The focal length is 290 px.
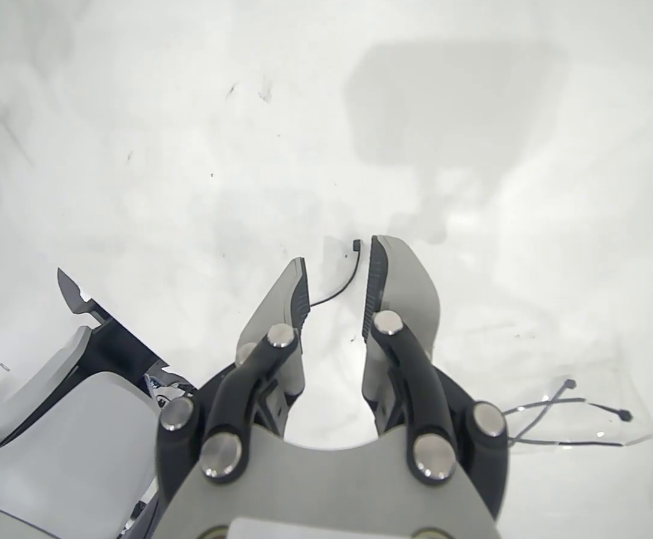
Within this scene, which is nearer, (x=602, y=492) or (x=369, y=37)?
(x=369, y=37)

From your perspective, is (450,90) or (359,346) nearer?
(450,90)

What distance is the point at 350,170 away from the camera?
0.122 meters

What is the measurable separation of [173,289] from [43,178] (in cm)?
10.9

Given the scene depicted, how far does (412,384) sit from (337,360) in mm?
132

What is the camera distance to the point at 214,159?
136 millimetres

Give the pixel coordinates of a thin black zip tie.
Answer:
(351, 278)

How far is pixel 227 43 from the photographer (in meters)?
0.105

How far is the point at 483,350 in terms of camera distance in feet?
0.530

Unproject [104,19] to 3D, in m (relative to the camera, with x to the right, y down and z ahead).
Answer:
(-0.094, -0.106, 0.109)

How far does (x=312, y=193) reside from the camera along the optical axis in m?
0.133

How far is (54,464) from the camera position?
12.26 inches

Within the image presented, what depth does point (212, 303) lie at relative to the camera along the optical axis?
0.660 ft

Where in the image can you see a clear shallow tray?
(632,430)

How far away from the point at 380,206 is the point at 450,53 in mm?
60

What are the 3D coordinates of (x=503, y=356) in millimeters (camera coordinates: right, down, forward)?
(99, 48, 160)

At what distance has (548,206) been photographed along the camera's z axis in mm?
110
